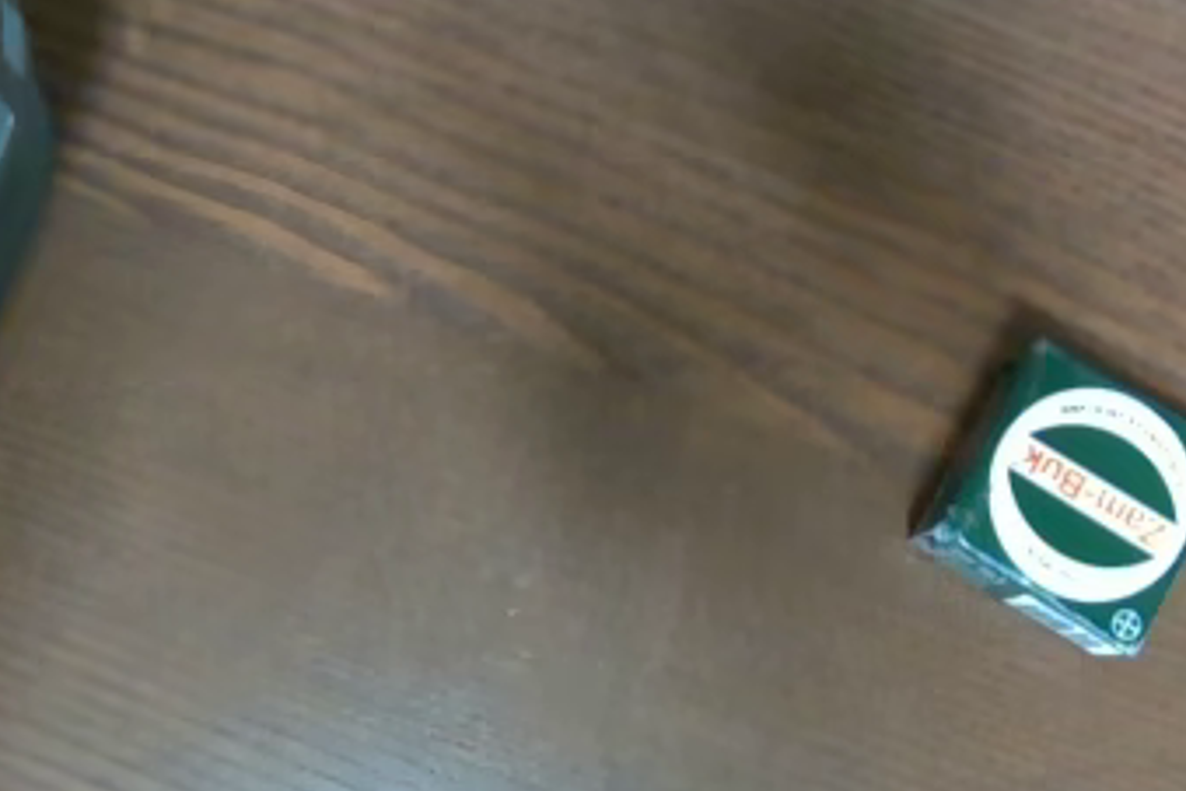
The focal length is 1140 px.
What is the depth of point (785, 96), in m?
0.332
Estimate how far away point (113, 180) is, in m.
0.323
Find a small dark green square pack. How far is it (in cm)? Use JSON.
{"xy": [1093, 477], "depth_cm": 29.8}
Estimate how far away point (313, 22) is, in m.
0.329
